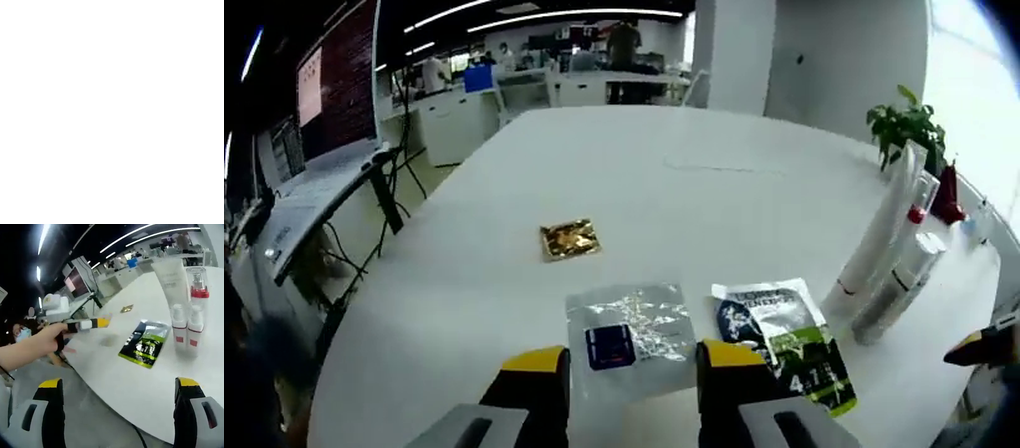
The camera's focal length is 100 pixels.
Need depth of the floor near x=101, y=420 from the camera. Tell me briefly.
Somewhere near 6.9 inches.

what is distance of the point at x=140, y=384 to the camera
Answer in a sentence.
I'd estimate 7.6 inches.

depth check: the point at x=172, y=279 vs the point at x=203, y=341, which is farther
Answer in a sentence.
The point at x=203, y=341, it's more distant.

